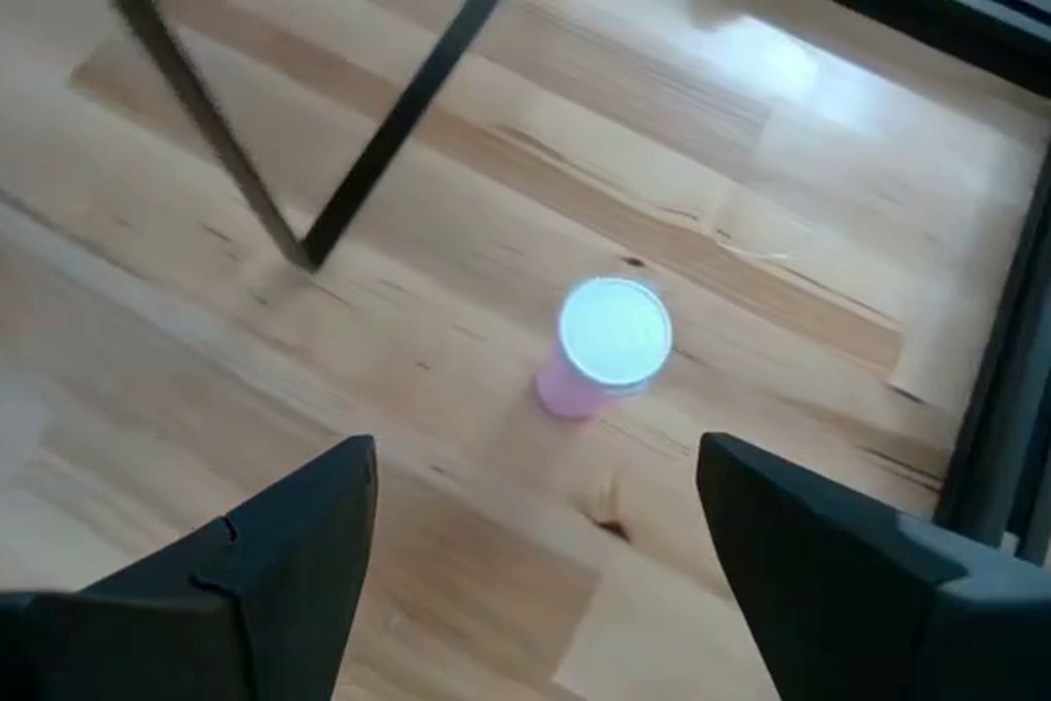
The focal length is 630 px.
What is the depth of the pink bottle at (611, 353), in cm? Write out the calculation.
Actual size ~ 2.5 cm
Edges: (558, 334), (658, 371)
Size in pixels = sqrt((658 - 558)**2 + (371 - 334)**2) = 107 px
Distance = focal length * actual size / size in pixels = 630 * 2.5 / 107 = 14.7 cm
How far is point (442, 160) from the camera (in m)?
0.230
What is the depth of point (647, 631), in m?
0.193
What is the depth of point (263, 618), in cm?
6.5
